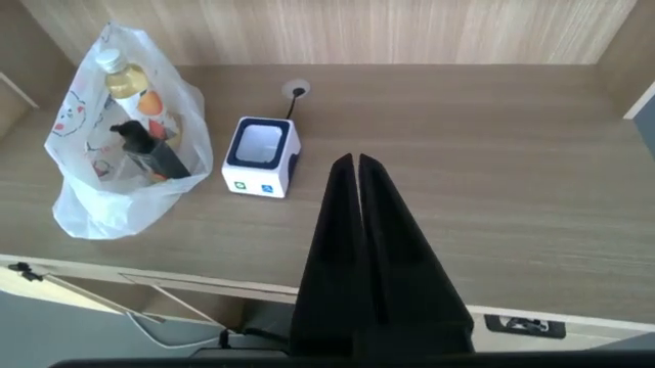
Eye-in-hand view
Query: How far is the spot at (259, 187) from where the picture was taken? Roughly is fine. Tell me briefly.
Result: It's roughly 482 millimetres from the lens.
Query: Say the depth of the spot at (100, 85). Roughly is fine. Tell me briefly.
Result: Depth: 551 millimetres.
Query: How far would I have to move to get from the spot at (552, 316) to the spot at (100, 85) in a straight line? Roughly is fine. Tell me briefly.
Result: approx 726 millimetres
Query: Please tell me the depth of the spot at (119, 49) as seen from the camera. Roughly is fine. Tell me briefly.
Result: 551 millimetres.
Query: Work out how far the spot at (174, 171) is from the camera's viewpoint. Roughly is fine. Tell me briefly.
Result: About 503 millimetres from the camera.
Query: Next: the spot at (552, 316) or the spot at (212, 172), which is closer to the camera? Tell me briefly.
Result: The spot at (552, 316) is nearer the lens.
